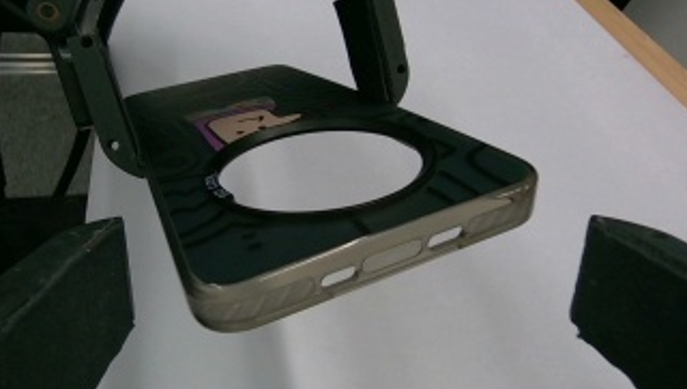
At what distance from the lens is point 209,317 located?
82 mm

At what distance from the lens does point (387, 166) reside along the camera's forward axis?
0.32 meters

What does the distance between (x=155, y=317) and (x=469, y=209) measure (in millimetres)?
175

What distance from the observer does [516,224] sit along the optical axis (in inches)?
4.26

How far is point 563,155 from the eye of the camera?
1.209ft

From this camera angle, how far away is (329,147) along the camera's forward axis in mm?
321

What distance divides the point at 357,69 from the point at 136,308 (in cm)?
15.5

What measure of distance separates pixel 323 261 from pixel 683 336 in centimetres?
5.8

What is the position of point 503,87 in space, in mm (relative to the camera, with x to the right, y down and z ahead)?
(137, -92, 415)

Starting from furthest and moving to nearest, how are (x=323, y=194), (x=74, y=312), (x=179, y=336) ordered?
(x=323, y=194)
(x=179, y=336)
(x=74, y=312)

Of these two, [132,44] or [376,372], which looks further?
[132,44]

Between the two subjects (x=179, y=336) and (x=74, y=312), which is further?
(x=179, y=336)

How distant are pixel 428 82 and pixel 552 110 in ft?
0.35

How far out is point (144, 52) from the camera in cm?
34.5

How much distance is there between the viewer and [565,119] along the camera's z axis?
0.40 metres

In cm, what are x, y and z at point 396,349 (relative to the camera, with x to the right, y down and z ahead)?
(2.6, 7.8, 23.6)

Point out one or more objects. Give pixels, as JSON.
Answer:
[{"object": "case", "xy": [327, 205]}]

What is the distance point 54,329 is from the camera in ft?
0.21
